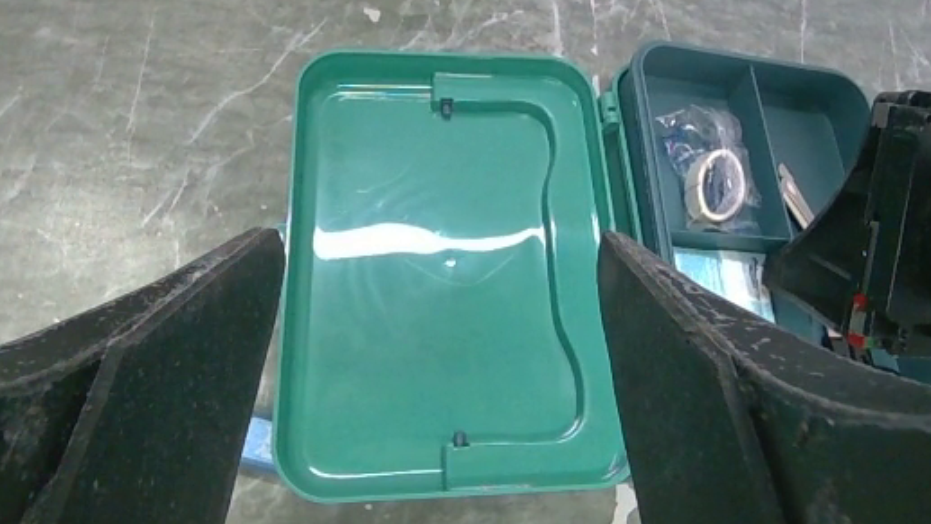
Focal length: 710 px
[request] How far are the pincers' tips from the lid at (416, 177)?
[reply] 21.8 cm in a straight line.
